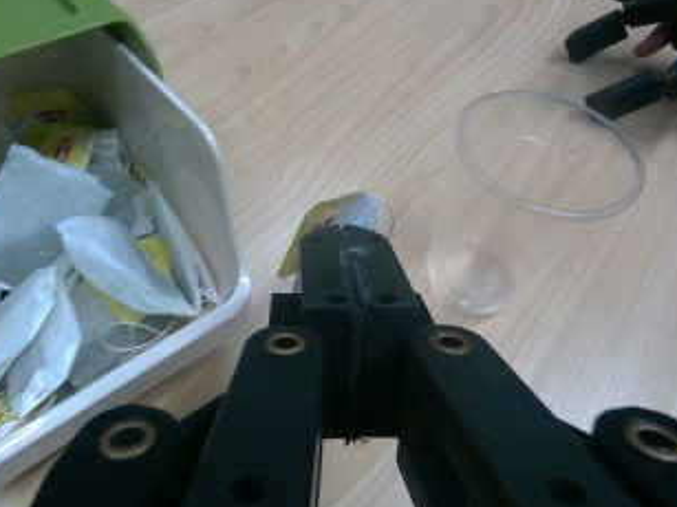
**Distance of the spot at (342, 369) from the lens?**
8.6 cm.

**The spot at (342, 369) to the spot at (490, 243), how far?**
13.5 cm.

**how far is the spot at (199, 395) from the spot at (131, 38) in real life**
14.8 cm.

